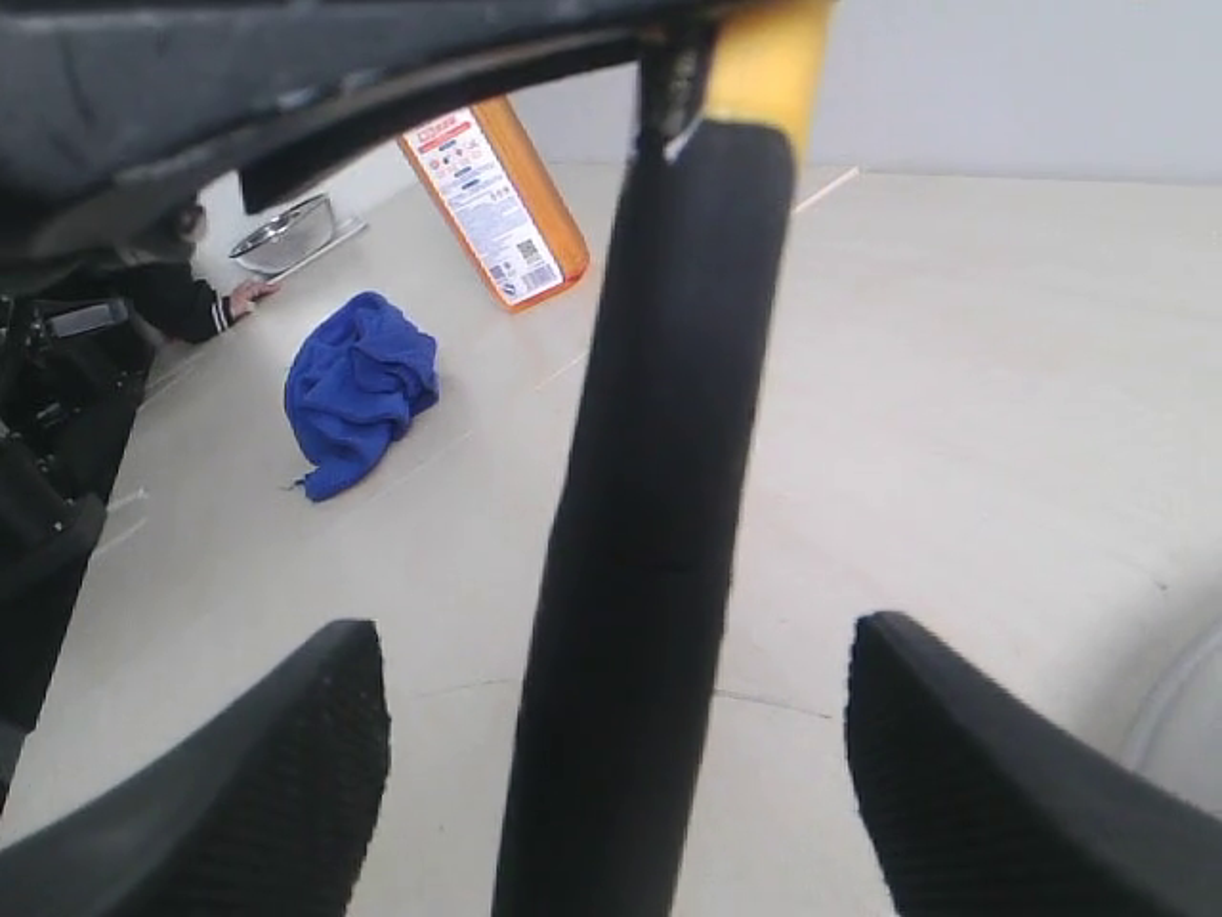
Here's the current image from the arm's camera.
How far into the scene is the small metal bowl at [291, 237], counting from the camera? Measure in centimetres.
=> The depth is 181.2 cm.
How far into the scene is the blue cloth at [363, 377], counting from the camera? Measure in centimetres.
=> The depth is 74.4 cm.
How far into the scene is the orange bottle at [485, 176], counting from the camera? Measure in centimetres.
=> The depth is 80.6 cm.
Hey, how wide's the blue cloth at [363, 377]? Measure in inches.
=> About 5.4 in, judging by the image.
